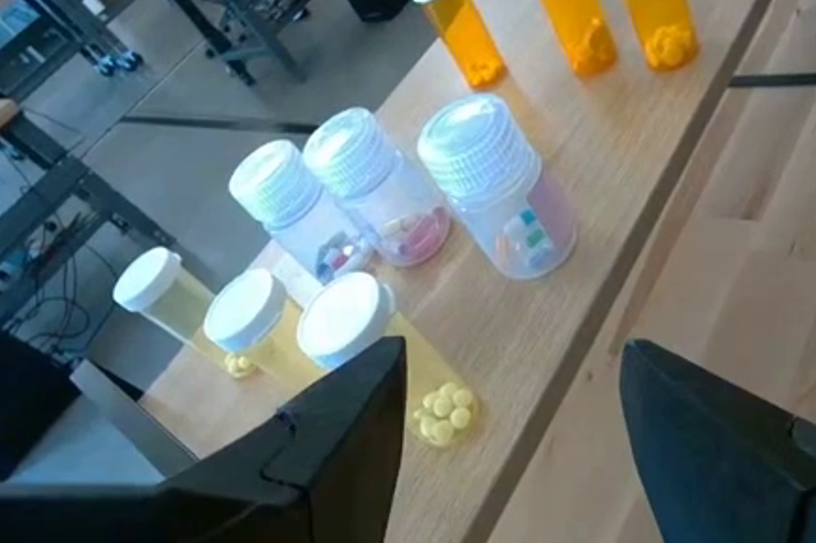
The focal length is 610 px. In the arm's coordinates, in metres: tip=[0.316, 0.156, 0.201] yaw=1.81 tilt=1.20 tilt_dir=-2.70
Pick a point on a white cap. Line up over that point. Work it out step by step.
White cap: at (251, 301)
Spot straight below the gripper: below the image
Offset right in the image ~ -0.087 m
Offset up in the image ~ 0.056 m
Image right, in the arm's axes = (cos(yaw), sin(yaw)) = (cos(1.81), sin(1.81)) = (-0.237, 0.972)
Image up, in the arm's axes = (-sin(yaw), cos(yaw)) = (-0.972, -0.237)
Move = offset right * image right + offset up * image up = -0.087 * (-0.237, 0.972) + 0.056 * (-0.972, -0.237) = (-0.034, -0.098) m
Goal = tip + move = (0.316, 0.156) + (-0.034, -0.098) = (0.282, 0.058) m
Distance to move = sqrt((-0.034)**2 + (-0.098)**2) = 0.104 m
Lined up to begin with (within 0.02 m)? 0.104 >= 0.02, so no
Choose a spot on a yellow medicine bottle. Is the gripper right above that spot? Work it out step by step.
Yellow medicine bottle: at (350, 316)
Spot straight below the gripper: below the image
Offset right in the image ~ -0.048 m
Offset up in the image ~ 0.035 m
Image right, in the arm's axes = (cos(yaw), sin(yaw)) = (cos(1.81), sin(1.81)) = (-0.237, 0.972)
Image up, in the arm's axes = (-sin(yaw), cos(yaw)) = (-0.972, -0.237)
Move = offset right * image right + offset up * image up = -0.048 * (-0.237, 0.972) + 0.035 * (-0.972, -0.237) = (-0.023, -0.055) m
Goal = tip + move = (0.316, 0.156) + (-0.023, -0.055) = (0.293, 0.101) m
Distance to move = sqrt((-0.023)**2 + (-0.055)**2) = 0.060 m
Lined up (within 0.02 m)? 0.060 >= 0.02, so no
